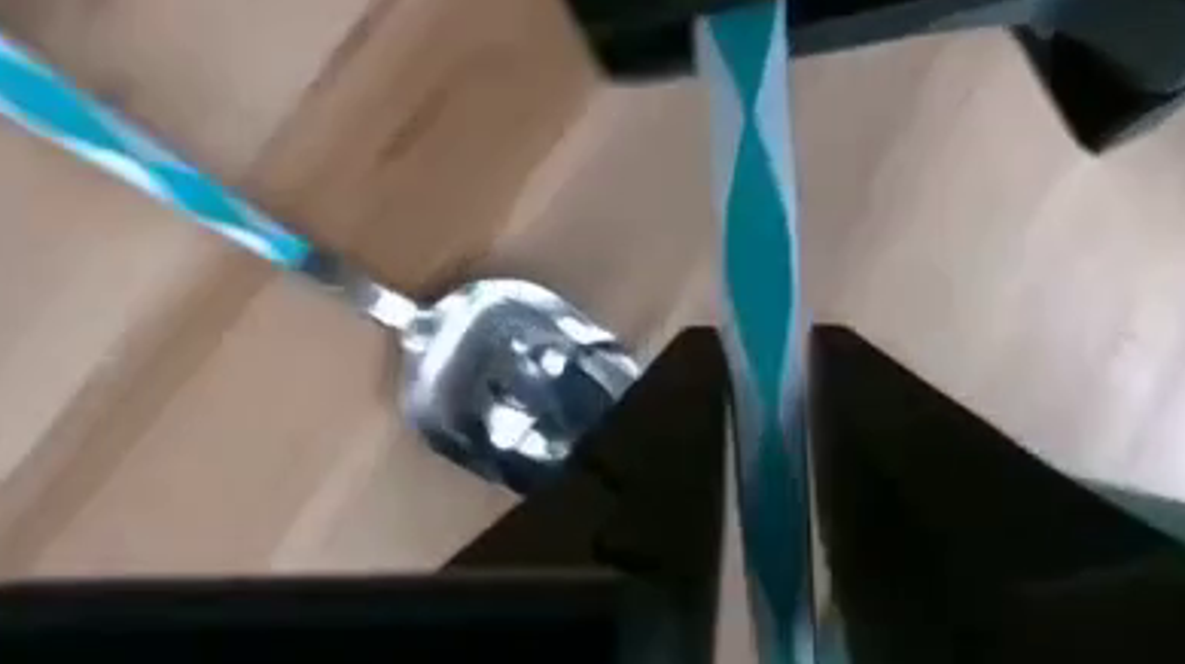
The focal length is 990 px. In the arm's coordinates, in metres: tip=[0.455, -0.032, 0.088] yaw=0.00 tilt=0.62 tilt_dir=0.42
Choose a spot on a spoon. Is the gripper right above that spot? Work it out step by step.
Spoon: at (522, 370)
Going straight down, the gripper lands at: (467, 250)
Error right in the picture ≈ 0.006 m
Error up in the picture ≈ -0.021 m
Picture right, in the arm's axes = (cos(yaw), sin(yaw)) = (cos(0.00), sin(0.00)) = (1.000, 0.000)
Picture up, in the arm's axes = (-sin(yaw), cos(yaw)) = (0.000, 1.000)
Move = error right × picture right + error up × picture up = 0.006 × (1.000, 0.000) + (-0.021) × (0.000, 1.000) = (0.006, -0.021) m
New position = tip + move = (0.455, -0.032) + (0.006, -0.021) = (0.461, -0.053) m
Length of the move = √(0.006² + (-0.021)²) = 0.022 m
Lined up (within 0.02 m)? 0.022 ≥ 0.02, so no
